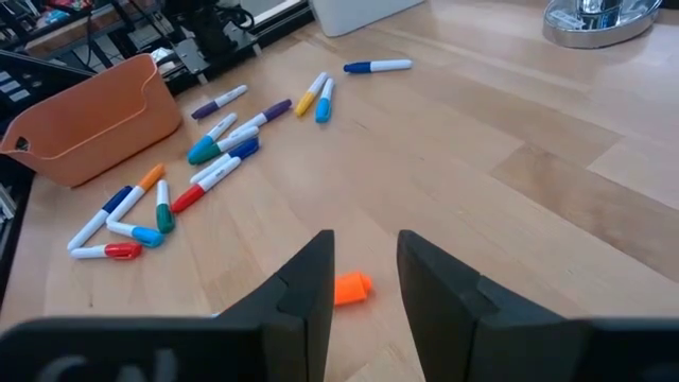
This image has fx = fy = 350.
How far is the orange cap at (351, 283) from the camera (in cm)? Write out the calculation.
True span ≈ 1.9 cm
Endpoints: (350, 273), (355, 302)
Span in pixels = sqrt((355 - 350)^2 + (302 - 273)^2) = 29 px
Depth = focal length * true span / span in pixels = 350 * 1.9 / 29 = 22.9 cm
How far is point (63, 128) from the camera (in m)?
0.497
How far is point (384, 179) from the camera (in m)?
0.299
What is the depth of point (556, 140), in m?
0.274
